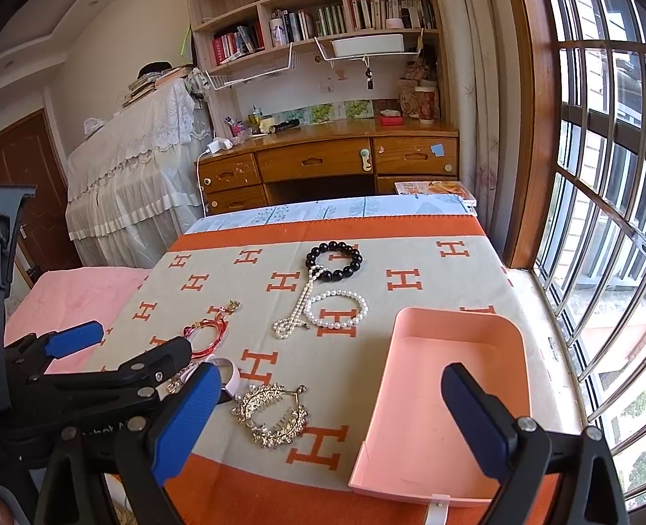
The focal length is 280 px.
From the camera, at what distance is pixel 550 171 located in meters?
0.60

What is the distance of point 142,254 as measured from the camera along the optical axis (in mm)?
1452

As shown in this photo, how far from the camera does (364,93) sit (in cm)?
131.5

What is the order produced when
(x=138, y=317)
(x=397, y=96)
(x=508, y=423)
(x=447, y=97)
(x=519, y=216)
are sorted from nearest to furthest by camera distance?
1. (x=508, y=423)
2. (x=138, y=317)
3. (x=519, y=216)
4. (x=447, y=97)
5. (x=397, y=96)

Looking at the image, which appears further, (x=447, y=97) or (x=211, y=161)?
(x=211, y=161)

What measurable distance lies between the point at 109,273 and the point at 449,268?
1.14 meters

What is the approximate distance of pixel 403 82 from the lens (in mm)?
1161

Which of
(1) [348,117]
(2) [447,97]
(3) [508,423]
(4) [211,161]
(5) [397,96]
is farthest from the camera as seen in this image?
(1) [348,117]

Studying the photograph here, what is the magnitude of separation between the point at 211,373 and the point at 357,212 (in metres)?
0.49

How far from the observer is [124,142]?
4.092 feet

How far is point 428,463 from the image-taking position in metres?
0.17

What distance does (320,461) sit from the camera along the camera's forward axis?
0.19 meters

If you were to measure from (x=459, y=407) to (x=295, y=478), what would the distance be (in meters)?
0.18

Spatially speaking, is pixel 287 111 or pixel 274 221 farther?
pixel 287 111

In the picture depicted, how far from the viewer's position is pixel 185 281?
1.521ft

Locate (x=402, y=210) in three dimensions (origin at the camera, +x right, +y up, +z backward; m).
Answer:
(0.158, 0.106, -0.534)

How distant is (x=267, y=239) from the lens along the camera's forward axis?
0.53m

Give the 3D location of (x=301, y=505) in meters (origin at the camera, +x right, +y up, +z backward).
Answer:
(-0.019, -0.195, -0.161)

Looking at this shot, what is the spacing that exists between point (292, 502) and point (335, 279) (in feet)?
0.94

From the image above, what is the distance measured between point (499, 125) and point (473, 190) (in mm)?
299

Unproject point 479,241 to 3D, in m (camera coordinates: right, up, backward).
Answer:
(0.257, 0.040, -0.408)

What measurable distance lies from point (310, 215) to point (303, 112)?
116.9 cm

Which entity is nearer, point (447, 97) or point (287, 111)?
point (447, 97)
